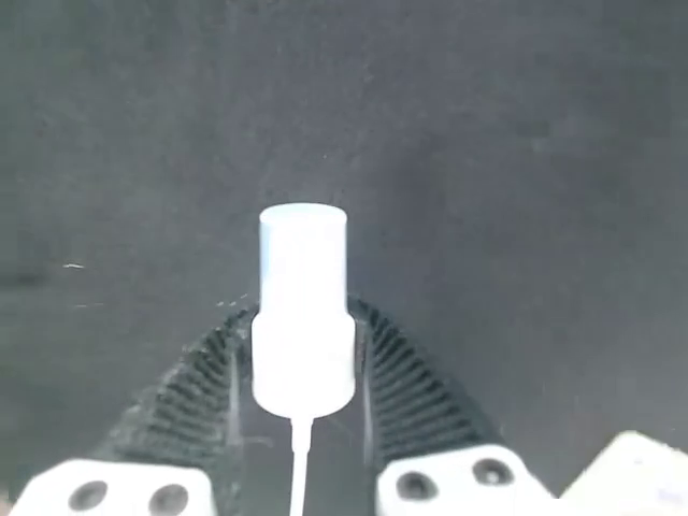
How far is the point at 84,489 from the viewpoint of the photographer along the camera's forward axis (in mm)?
74

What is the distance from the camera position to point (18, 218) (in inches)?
5.59

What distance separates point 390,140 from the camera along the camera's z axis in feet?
0.483

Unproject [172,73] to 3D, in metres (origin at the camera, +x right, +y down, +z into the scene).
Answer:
(-0.045, -0.048, 0.132)

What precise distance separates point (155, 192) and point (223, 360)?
63 millimetres

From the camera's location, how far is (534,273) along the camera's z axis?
17.2cm

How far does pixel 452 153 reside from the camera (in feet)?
0.497

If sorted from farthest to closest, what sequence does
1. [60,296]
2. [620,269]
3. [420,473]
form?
1. [620,269]
2. [60,296]
3. [420,473]

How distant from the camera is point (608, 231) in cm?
17.0

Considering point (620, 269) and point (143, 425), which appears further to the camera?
point (620, 269)

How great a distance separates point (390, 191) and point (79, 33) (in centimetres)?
9.5

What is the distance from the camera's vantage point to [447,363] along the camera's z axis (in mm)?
182

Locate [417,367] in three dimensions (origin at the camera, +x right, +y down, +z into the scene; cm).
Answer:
(1.7, 2.5, 10.5)

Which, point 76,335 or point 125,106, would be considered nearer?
point 125,106

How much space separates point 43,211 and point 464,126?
0.127m

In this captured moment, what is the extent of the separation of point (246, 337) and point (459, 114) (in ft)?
0.296

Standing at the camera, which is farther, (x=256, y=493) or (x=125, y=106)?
(x=256, y=493)

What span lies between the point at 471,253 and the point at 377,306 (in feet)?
0.121

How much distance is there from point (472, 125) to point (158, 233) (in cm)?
10.1

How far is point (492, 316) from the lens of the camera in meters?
0.177

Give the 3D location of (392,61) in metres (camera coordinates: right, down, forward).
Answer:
(0.016, -0.054, 0.138)

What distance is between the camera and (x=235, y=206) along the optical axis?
149 millimetres

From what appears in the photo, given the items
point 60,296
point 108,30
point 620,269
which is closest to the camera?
point 108,30
